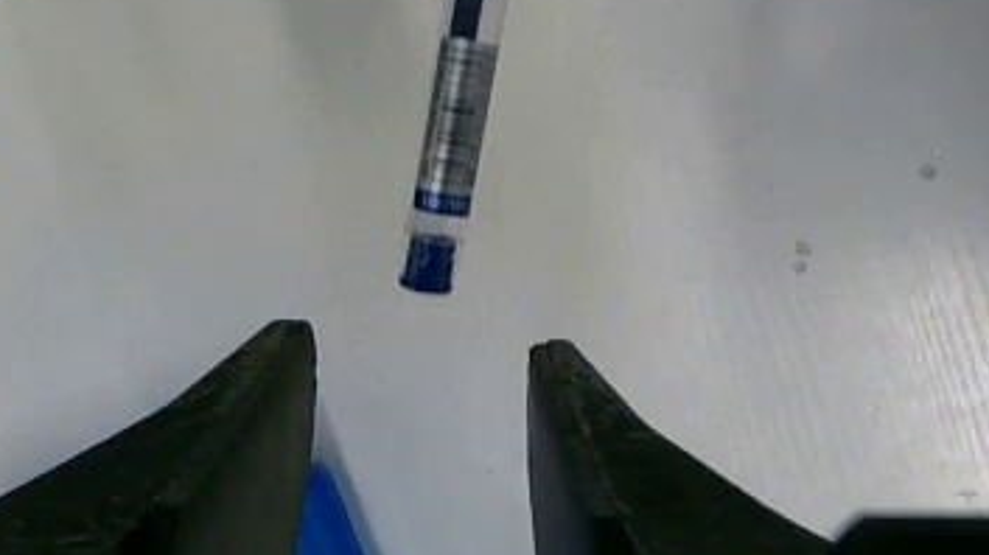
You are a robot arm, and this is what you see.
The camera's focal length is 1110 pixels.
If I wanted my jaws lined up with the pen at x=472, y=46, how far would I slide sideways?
0.7 cm right

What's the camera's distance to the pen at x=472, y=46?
15.7 cm

